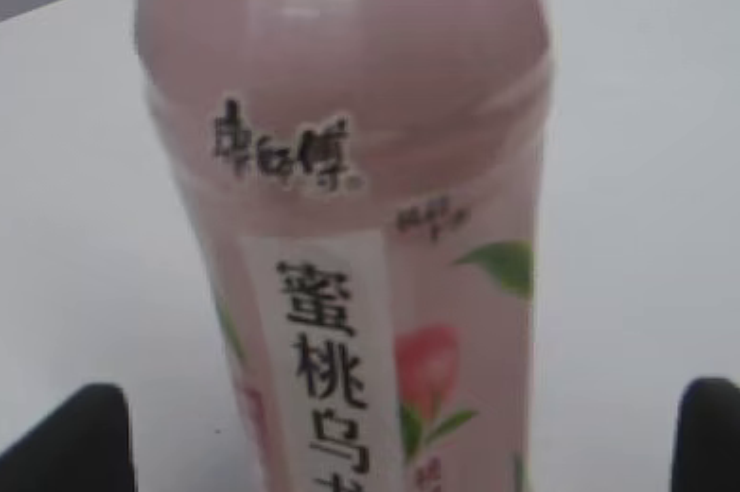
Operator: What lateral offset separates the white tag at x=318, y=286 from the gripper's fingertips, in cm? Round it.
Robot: 1 to the left
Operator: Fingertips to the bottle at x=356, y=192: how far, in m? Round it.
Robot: 0.03
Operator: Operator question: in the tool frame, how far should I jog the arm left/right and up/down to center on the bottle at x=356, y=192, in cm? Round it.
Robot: 1 to the left and 3 up
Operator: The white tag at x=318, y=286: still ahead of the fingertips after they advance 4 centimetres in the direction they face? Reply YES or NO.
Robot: NO
